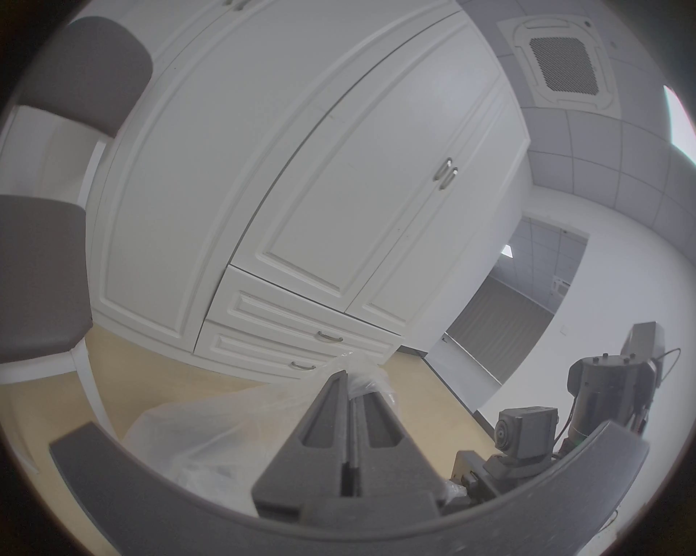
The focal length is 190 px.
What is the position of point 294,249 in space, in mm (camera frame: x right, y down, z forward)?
(-140, -77, 484)

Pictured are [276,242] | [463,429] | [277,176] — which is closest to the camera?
[277,176]

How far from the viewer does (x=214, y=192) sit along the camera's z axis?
344 millimetres

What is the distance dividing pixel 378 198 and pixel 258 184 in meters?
0.318

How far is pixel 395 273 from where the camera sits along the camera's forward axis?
661mm

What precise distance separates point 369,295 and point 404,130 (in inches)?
21.19

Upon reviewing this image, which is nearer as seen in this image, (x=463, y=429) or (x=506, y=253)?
(x=463, y=429)

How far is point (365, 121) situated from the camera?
15.38 inches

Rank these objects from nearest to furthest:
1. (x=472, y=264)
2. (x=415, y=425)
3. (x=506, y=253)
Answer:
(x=415, y=425)
(x=472, y=264)
(x=506, y=253)

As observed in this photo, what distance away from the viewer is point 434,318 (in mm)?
1982

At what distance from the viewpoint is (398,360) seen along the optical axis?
1.778 meters

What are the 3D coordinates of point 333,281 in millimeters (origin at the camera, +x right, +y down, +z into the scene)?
(-45, 8, 577)

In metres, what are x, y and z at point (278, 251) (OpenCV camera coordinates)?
(-0.180, -0.072, 0.468)

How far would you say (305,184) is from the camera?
419mm

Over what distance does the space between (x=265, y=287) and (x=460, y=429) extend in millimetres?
1806

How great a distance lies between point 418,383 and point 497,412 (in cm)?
93.3

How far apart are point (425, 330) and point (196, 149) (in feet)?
7.506

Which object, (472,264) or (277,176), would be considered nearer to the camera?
(277,176)

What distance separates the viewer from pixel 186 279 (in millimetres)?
396

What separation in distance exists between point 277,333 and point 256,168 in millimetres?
470

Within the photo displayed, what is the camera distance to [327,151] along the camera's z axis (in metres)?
0.399

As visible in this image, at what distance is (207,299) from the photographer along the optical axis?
44.2 cm

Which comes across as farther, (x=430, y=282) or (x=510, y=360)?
(x=510, y=360)
